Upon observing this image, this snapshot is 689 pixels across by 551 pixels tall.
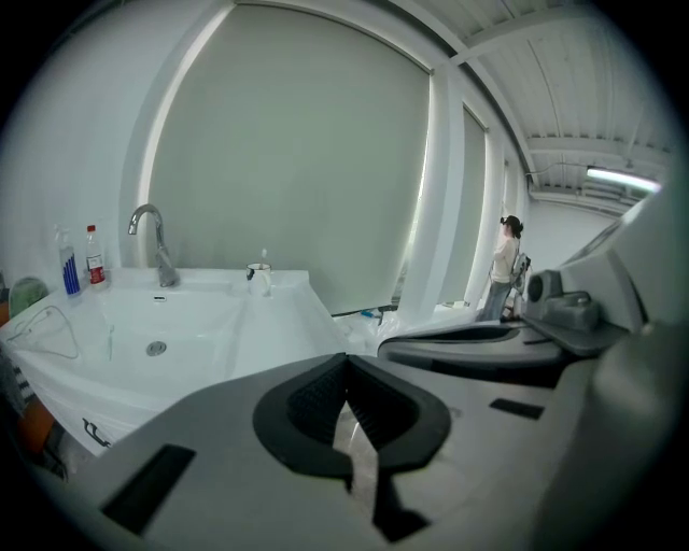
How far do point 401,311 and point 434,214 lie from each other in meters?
0.754

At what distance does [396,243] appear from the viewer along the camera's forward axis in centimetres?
108.9

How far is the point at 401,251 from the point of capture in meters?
1.129

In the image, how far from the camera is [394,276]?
3.847 feet

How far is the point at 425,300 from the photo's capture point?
107.8cm

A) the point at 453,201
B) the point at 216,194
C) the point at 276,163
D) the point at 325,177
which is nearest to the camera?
the point at 216,194

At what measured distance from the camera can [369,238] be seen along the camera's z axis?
0.973m

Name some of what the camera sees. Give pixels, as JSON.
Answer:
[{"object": "person", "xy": [505, 265]}]

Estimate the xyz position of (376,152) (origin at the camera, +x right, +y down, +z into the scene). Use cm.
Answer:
(18.7, -72.7, 81.6)

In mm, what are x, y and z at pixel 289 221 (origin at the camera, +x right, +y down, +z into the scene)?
(-265, -259, 732)

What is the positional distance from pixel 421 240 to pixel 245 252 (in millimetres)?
1083

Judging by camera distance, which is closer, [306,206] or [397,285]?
[306,206]

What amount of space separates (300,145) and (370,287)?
92.4 centimetres

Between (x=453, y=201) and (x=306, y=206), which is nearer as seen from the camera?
(x=306, y=206)

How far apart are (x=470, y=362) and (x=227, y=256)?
2.762 ft

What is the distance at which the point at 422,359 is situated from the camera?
3.22 inches

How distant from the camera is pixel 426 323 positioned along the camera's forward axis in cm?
115.3

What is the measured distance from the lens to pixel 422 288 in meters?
1.066
